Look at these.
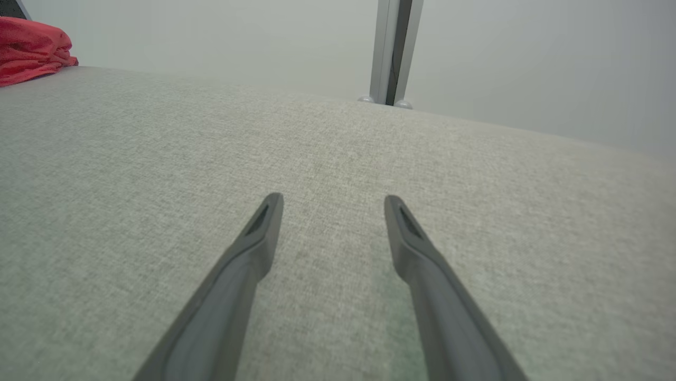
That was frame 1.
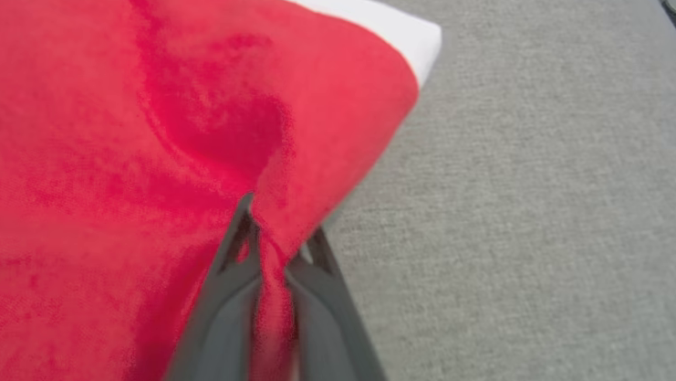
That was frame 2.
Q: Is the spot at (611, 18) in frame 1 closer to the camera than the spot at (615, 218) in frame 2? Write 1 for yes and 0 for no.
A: 0
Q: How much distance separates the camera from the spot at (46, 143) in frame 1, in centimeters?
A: 17.1
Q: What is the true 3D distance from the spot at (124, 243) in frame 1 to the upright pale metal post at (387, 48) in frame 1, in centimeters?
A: 49.5
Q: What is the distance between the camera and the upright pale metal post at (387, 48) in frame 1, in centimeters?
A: 47.4
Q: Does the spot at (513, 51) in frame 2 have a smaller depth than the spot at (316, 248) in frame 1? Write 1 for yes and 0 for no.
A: 0
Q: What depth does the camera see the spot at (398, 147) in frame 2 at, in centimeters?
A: 16.4
